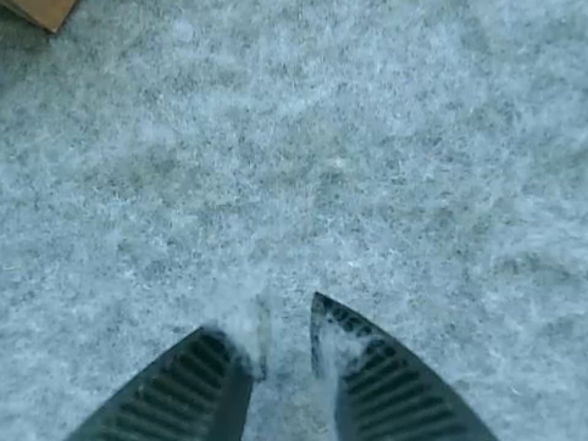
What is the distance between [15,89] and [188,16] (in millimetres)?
52

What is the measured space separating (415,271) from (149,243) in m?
0.068

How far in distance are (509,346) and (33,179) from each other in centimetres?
12.8

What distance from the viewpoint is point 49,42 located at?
0.151 meters

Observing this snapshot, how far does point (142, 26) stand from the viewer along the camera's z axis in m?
0.148

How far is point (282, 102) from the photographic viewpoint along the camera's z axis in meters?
0.140

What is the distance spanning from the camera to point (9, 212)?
0.487ft

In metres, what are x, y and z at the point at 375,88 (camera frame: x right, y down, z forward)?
(0.020, -0.033, 0.138)

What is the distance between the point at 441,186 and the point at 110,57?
9.3cm

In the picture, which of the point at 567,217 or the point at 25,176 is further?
the point at 25,176

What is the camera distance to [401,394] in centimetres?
9.3

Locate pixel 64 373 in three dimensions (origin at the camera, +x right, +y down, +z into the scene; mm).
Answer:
(-60, 40, 142)

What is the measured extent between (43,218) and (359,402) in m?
0.100

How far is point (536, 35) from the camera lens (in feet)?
0.437

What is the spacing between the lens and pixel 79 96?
0.487 feet

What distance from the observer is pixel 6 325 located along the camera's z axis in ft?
0.477

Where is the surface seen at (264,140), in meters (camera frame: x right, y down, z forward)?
(-0.008, -0.020, 0.140)

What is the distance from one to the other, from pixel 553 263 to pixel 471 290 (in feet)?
0.063

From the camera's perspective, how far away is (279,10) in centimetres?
14.3
